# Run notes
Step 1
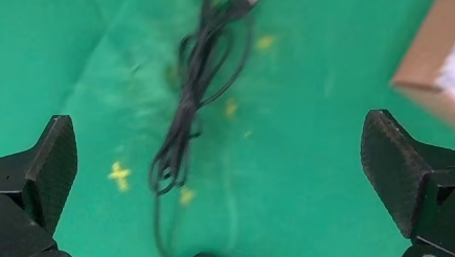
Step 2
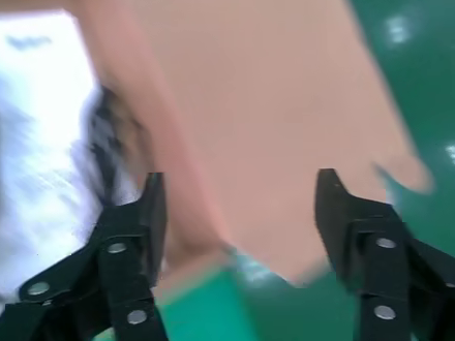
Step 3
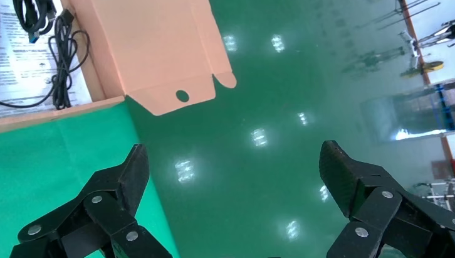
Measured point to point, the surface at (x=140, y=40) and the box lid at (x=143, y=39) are 0.7 centimetres apart.
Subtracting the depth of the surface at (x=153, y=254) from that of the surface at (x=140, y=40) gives 34.6 centimetres.
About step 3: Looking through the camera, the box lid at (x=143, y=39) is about 42.4 centimetres away.
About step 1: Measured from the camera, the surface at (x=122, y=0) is 30.9 centimetres away.
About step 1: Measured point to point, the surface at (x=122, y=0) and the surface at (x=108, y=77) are 5.5 centimetres apart.
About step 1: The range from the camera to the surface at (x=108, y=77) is 31.7 centimetres.
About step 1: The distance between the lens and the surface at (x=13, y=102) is 29.5 centimetres.
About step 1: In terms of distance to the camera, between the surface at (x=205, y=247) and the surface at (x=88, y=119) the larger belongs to the surface at (x=205, y=247).
